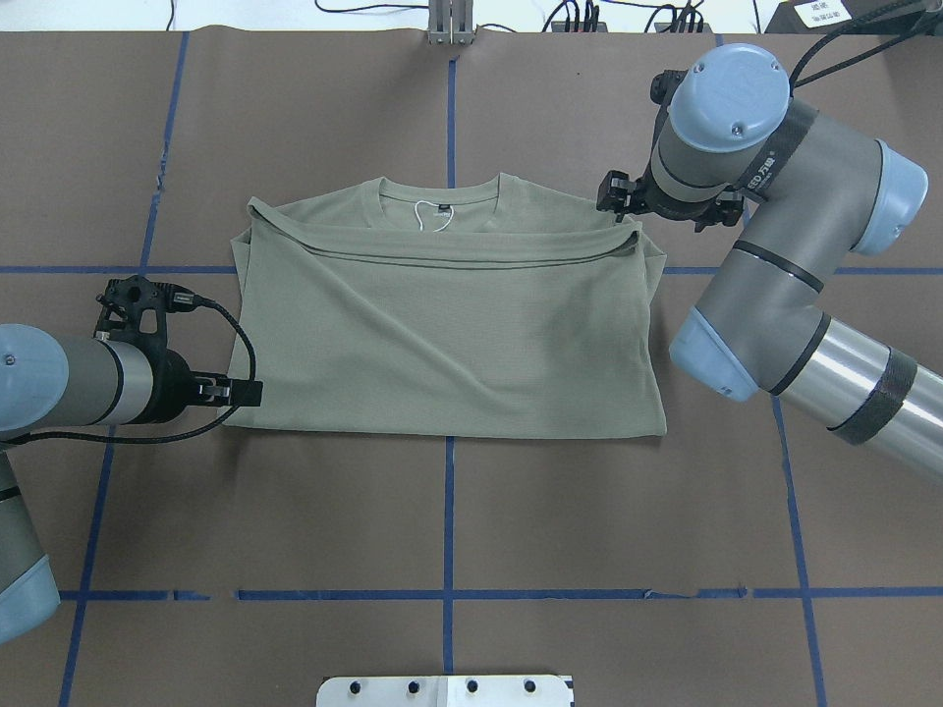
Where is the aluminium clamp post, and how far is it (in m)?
(450, 21), 0.990 m
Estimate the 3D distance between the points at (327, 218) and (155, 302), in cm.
32.7
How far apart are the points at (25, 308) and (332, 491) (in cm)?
46.4
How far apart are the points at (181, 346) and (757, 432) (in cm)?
71.4
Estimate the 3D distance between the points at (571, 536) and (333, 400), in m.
0.32
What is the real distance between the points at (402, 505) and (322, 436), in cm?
12.6
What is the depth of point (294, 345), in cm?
84.5
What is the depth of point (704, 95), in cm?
49.2
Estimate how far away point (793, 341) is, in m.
0.51
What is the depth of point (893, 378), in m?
0.50
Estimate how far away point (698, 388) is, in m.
0.85
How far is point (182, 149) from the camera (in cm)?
95.9
